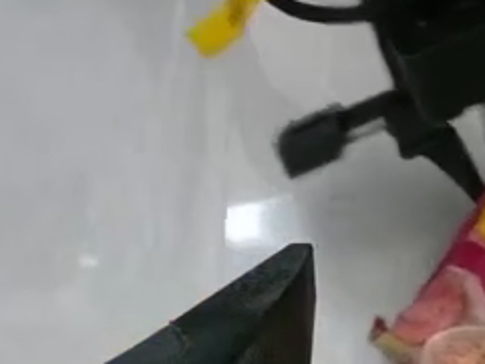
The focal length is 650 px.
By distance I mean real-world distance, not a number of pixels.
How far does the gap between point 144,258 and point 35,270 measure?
0.056m

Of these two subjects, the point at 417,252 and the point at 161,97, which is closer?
the point at 417,252

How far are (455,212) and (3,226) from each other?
0.812 feet

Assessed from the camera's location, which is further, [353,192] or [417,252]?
[353,192]

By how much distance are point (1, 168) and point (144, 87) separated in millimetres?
94

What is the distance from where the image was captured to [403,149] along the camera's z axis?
0.972ft

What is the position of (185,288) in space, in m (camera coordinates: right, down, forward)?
(-0.026, 0.054, 0.348)

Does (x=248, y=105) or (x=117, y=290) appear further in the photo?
(x=248, y=105)

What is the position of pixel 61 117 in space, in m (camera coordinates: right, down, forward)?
(-0.108, -0.040, 0.436)

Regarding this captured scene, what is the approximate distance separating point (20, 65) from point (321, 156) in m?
0.256

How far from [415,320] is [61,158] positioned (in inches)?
9.44

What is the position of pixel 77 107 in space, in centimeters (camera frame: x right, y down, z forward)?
(-9.9, -4.7, 43.9)

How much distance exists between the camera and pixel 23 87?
1.504 feet

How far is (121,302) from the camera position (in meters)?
0.351

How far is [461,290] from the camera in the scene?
0.272 m

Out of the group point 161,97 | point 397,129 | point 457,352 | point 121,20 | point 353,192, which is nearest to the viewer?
point 457,352

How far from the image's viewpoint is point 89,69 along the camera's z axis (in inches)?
18.01

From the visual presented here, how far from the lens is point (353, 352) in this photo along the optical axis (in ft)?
1.012

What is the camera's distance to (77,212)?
390 millimetres

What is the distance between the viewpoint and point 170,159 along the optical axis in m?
0.400

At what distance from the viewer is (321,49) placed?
433 mm

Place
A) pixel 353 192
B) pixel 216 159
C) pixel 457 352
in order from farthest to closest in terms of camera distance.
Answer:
pixel 216 159, pixel 353 192, pixel 457 352
